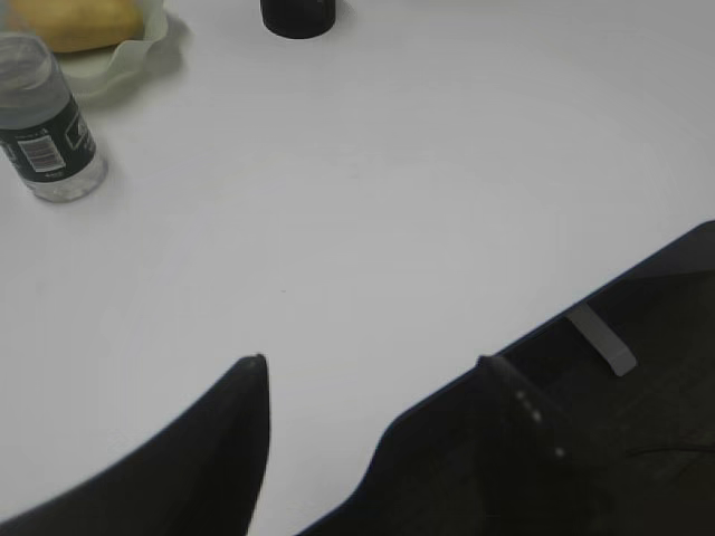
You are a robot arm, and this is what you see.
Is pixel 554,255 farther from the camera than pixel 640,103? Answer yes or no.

No

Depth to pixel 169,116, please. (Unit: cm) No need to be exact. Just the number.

50

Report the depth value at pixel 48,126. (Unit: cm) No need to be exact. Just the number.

38

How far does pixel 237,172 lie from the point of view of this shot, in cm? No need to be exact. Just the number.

46

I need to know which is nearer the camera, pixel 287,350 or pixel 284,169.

pixel 287,350

